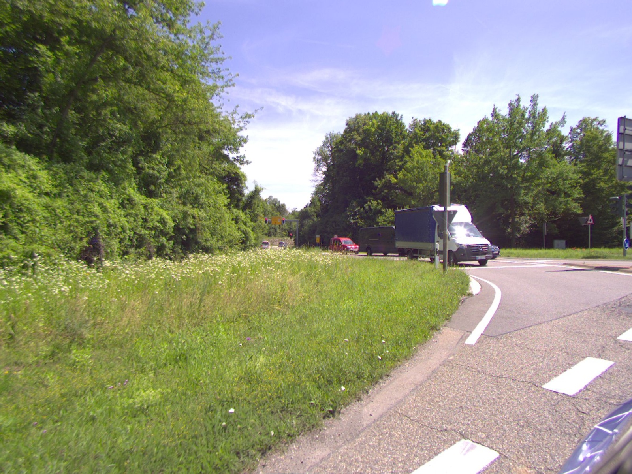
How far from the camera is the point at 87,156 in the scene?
40.3 feet

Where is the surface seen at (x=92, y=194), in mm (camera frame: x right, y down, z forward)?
(-6427, -1168, 10896)

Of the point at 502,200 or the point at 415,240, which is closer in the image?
the point at 415,240

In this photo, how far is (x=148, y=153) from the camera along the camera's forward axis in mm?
15317

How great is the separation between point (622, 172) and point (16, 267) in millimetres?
20821

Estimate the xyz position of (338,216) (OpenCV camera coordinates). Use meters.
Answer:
(4.00, -3.55, 71.77)

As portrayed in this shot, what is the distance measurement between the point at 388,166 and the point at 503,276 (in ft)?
178

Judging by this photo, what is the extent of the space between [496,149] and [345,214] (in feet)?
91.3

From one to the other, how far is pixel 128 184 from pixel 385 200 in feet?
173

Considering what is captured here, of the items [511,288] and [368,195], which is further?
[368,195]

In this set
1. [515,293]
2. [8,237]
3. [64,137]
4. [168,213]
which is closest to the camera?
[8,237]

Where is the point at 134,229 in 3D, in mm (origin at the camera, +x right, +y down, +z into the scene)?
(-5955, -232, 12522)

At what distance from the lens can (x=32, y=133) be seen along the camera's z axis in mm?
14162

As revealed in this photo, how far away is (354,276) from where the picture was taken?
1361cm

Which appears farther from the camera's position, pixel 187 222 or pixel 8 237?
pixel 187 222

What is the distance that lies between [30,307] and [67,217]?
4.82 metres

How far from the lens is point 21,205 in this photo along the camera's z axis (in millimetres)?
8732

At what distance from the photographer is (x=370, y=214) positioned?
63.6m

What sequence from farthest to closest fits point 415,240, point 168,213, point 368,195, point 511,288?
1. point 368,195
2. point 415,240
3. point 168,213
4. point 511,288

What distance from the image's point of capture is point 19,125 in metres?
12.2

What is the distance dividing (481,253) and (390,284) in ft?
32.3

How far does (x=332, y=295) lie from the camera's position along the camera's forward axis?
9.50 meters

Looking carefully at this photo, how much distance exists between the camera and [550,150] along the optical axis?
152 ft
